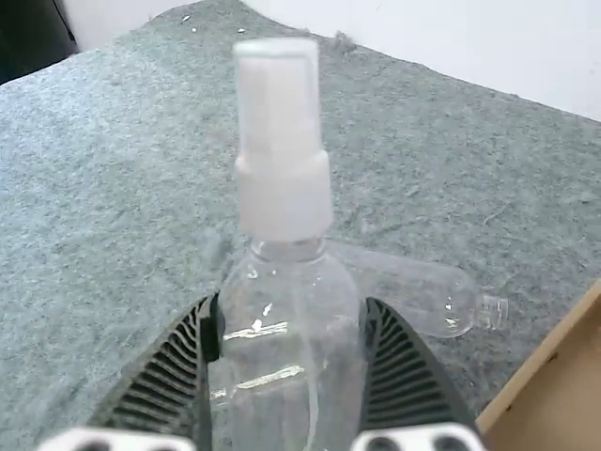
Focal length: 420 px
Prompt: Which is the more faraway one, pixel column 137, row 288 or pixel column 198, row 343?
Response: Pixel column 137, row 288

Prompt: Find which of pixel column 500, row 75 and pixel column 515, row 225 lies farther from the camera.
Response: Pixel column 500, row 75

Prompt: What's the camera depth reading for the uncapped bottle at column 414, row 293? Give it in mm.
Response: 259 millimeters

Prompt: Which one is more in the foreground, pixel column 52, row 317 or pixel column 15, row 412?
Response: Pixel column 15, row 412

